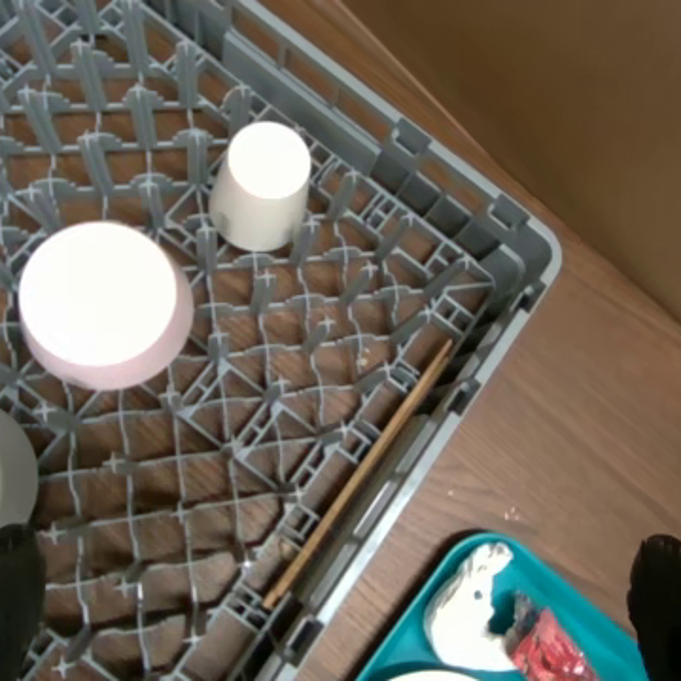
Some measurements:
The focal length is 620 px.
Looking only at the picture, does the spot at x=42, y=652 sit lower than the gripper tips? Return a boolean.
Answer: true
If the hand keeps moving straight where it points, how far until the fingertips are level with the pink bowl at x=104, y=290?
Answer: approx. 30.4 cm
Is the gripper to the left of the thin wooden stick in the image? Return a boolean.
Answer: true
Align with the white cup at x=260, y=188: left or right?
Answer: left
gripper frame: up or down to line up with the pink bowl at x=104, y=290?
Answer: down
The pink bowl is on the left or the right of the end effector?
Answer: left
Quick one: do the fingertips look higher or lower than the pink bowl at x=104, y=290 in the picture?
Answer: lower
